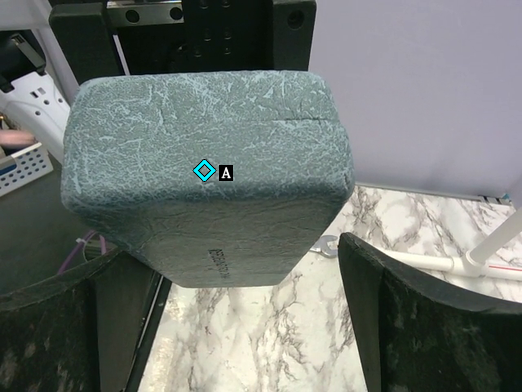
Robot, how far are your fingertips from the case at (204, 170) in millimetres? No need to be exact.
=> 88 mm
